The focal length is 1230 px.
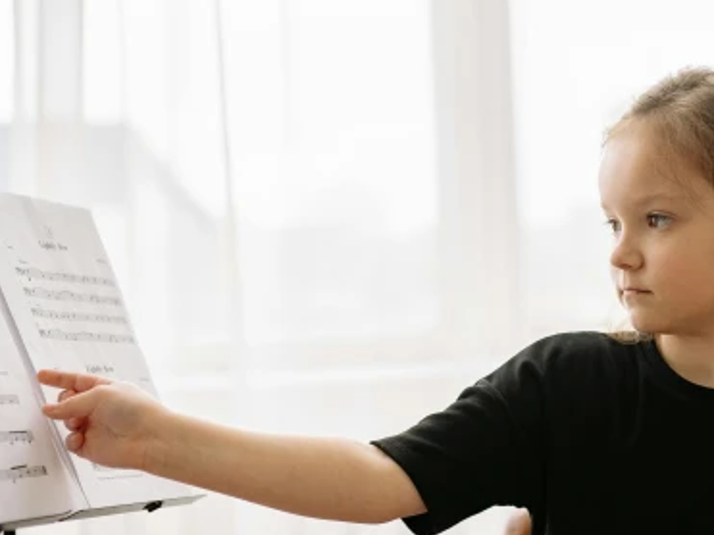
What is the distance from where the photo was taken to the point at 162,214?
1.98 metres

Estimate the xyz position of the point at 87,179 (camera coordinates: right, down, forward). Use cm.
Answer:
(-42, -13, 195)

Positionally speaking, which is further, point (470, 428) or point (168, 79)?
point (168, 79)

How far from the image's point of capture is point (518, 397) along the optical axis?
1.19 meters

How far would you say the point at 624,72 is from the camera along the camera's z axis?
6.98 feet

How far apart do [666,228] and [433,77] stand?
1.06m

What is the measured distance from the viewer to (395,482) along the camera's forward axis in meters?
1.09

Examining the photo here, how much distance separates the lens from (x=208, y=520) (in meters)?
1.95

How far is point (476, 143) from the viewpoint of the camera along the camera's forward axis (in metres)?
2.15

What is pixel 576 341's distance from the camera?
1.24 meters

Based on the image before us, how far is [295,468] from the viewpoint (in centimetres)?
106

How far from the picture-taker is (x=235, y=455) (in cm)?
103

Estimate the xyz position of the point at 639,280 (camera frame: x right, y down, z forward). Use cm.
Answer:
(27, 1, 114)

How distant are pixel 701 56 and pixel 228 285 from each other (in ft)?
3.00

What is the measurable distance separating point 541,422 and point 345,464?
0.74ft

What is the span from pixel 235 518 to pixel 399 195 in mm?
599

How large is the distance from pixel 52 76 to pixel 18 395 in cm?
102

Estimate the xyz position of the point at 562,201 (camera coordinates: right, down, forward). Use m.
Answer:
(0.36, -0.11, 2.12)

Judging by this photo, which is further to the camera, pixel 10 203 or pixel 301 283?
pixel 301 283

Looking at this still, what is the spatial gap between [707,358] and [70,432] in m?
0.60

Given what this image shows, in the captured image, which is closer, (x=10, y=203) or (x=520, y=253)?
(x=10, y=203)
